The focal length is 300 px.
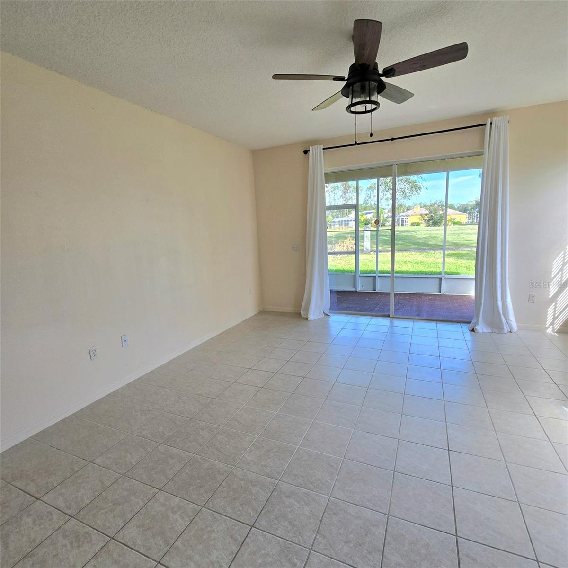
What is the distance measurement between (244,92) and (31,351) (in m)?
2.82

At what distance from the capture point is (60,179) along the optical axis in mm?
2363

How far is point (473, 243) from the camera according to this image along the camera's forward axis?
4234 millimetres

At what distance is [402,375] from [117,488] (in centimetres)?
244

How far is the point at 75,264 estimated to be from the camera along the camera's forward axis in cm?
249

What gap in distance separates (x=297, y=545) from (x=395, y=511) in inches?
20.7

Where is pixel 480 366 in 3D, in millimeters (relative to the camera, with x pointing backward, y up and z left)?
(-2996, -832, -1982)

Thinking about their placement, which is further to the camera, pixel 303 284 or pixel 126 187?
pixel 303 284

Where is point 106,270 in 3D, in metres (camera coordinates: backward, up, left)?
(-2.73, 0.13, 1.63)

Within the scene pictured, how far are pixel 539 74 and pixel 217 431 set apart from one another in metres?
4.17

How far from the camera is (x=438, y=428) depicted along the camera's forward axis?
211 cm

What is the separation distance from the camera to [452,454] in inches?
73.5

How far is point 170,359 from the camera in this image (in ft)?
11.4

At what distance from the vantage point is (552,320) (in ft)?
12.5

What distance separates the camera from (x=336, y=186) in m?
4.82

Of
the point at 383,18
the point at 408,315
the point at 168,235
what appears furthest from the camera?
the point at 408,315

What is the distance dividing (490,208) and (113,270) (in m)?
4.41

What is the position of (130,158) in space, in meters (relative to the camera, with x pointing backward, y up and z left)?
(-2.94, 1.24, 1.52)

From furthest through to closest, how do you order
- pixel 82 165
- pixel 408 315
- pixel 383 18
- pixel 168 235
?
pixel 408 315 > pixel 168 235 > pixel 82 165 > pixel 383 18

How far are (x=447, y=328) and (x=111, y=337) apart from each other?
4.12 meters

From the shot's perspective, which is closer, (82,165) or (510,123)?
(82,165)

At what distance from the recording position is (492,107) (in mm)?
3529

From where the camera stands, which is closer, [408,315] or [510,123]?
[510,123]
